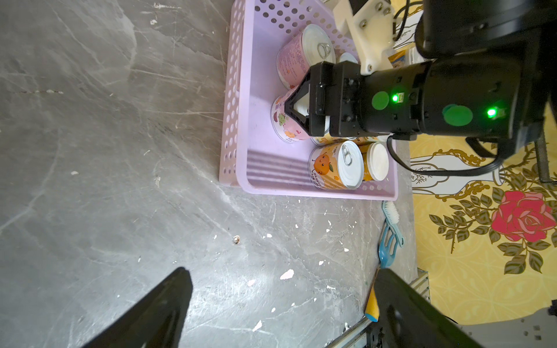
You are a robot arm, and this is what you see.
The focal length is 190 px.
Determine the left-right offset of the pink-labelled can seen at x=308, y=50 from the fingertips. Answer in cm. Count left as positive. -4.2
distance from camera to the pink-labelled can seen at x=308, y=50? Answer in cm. 28.3
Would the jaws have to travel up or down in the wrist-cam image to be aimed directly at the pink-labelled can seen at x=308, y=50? up
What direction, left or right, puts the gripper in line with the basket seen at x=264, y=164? left
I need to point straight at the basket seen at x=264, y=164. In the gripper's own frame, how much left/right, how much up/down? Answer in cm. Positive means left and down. 2.3, 3.6
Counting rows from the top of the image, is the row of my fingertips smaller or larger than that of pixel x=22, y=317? smaller
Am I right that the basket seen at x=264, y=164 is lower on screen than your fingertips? no
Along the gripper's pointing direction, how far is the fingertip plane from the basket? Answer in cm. 19.6
